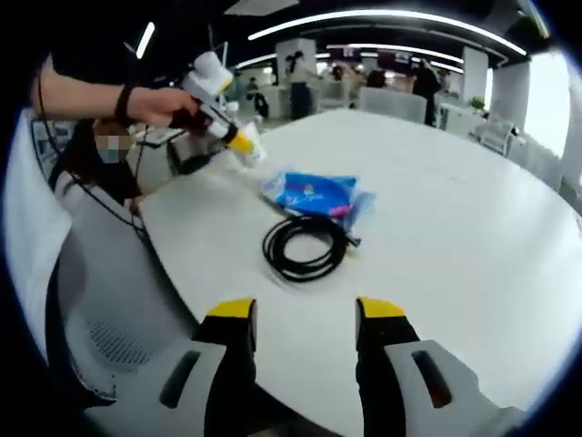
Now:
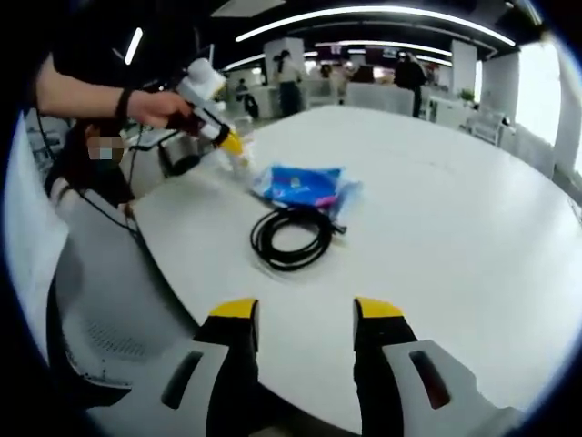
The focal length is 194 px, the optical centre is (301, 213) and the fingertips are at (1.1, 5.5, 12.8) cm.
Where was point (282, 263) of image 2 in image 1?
[294, 274]
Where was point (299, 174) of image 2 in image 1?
[313, 181]
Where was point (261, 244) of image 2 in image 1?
[273, 253]
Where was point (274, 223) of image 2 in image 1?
[286, 231]
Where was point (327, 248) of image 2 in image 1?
[341, 261]
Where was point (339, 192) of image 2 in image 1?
[353, 202]
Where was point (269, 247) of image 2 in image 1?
[281, 256]
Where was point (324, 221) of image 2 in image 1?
[338, 232]
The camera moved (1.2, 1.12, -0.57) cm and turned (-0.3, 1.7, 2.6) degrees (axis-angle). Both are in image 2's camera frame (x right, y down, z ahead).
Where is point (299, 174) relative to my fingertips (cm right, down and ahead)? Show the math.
Match in image 1: (313, 181)
Lens distortion: small
Corrected for the turn = (313, 181) rotated by (0.3, -1.7, -2.6) degrees = (306, 180)
Disparity in x = 306 - 299 = 7 px, too small to triangulate
Depth by eye ~ 34.6 cm
Right of the camera ~ -0.3 cm
Down from the camera ~ -7.1 cm
From the fingertips = (right, down, depth) - fingertips = (-0.3, -7.1, 34.6) - (1.1, 5.5, 12.8) = (-1.4, -12.6, 21.8) cm
Between the fingers? no
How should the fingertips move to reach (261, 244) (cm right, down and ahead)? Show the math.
Match in image 1: (273, 253)
Lens distortion: small
Corrected for the turn = (273, 253) rotated by (0.3, -1.7, -2.6) degrees = (269, 253)
Disparity in y = 253 - 244 = 9 px, too small to triangulate
Depth by eye ~ 26.5 cm
Right of the camera ~ -5.6 cm
Down from the camera ~ 4.4 cm
From the fingertips = (right, down, depth) - fingertips = (-5.6, 4.4, 26.5) - (1.1, 5.5, 12.8) = (-6.7, -1.1, 13.7) cm
Between the fingers? no
